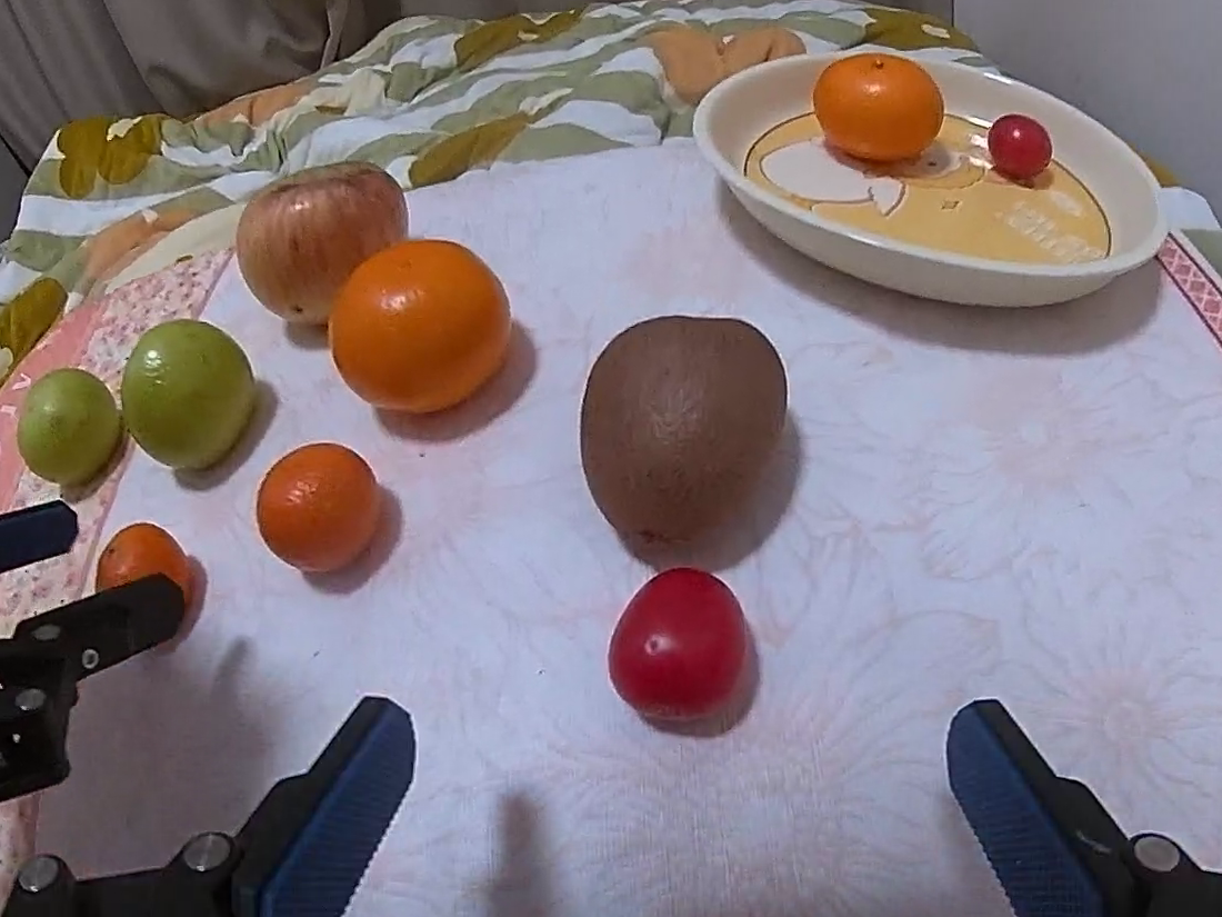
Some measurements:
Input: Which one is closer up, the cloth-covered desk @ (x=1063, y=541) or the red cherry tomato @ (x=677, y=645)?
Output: the red cherry tomato
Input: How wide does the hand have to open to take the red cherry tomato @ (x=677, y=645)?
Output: approx. 0.031 m
